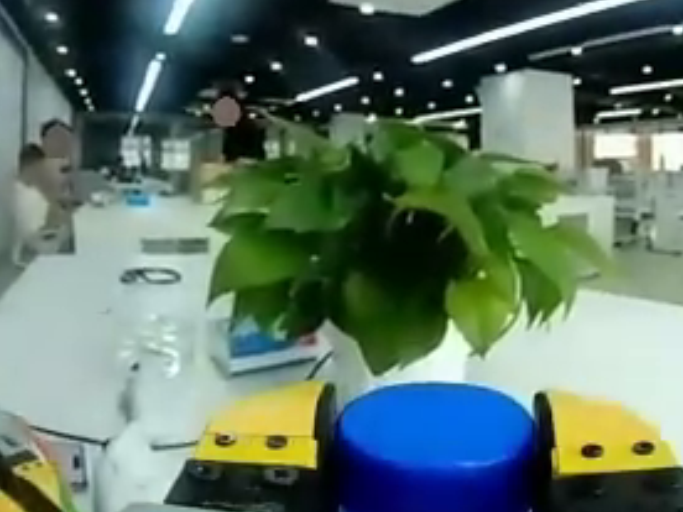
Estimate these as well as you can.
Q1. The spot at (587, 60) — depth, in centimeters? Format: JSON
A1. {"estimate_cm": 467.6}

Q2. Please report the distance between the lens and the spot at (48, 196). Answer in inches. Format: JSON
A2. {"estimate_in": 129.0}

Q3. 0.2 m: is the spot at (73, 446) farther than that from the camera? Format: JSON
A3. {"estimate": true}

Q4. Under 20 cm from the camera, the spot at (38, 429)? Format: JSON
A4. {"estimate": false}

